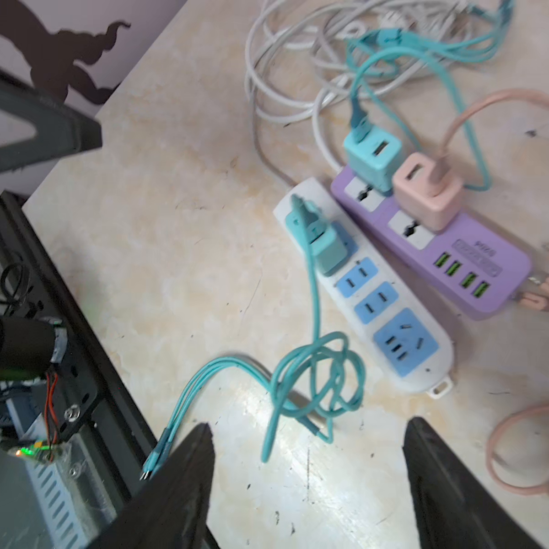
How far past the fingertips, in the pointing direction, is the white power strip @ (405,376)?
About 9.4 cm.
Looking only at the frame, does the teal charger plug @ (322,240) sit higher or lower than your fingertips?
Higher.
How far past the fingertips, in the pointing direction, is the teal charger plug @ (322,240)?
About 13.3 cm.
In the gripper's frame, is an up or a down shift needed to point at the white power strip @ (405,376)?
Down.
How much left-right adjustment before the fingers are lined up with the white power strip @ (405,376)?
6.9 cm to the right.
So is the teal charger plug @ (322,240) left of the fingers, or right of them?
Right.
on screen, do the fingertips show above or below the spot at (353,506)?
Above.
